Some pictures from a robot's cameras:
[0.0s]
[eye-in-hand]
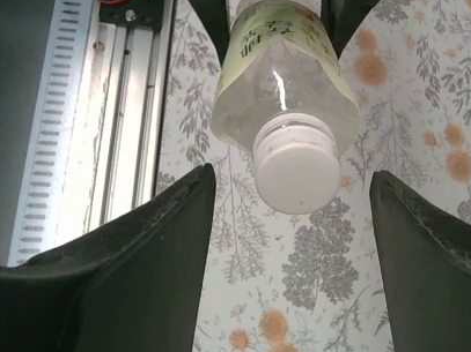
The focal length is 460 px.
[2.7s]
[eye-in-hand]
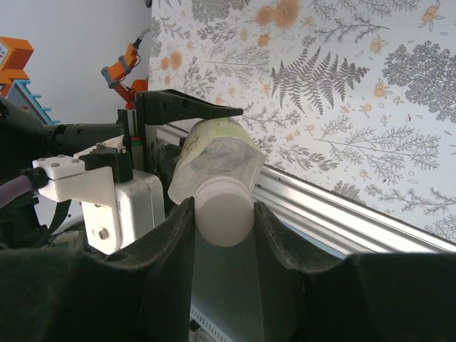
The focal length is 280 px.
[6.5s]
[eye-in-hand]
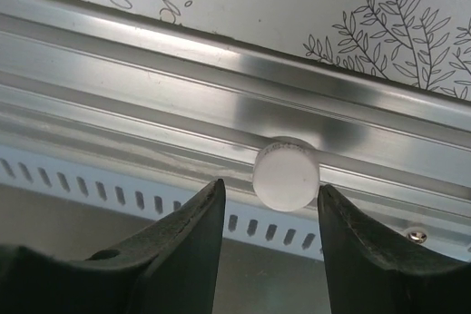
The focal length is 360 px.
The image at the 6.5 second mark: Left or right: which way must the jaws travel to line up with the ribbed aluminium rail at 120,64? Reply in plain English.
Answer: The side of the gripper that the ribbed aluminium rail at 120,64 is on is the left.
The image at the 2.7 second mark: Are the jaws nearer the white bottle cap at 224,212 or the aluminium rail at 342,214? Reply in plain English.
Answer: Out of the white bottle cap at 224,212 and the aluminium rail at 342,214, the TCP is closer to the white bottle cap.
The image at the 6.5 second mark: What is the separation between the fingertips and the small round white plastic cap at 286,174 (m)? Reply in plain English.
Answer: The Euclidean distance from the gripper fingertips to the small round white plastic cap at 286,174 is 0.010 metres.
